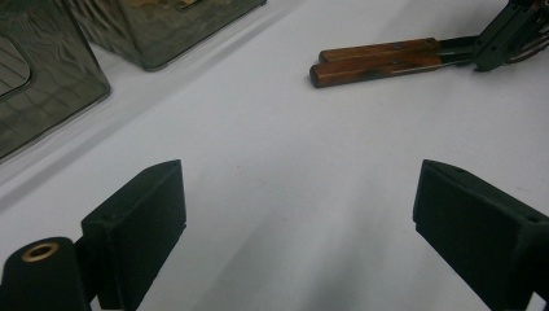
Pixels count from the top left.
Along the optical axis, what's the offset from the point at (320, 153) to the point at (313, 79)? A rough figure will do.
3 centimetres

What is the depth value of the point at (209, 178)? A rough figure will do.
15 centimetres

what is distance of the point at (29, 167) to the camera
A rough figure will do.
15 centimetres

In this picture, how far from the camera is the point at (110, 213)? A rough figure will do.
6 centimetres

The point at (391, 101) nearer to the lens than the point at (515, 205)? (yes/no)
No

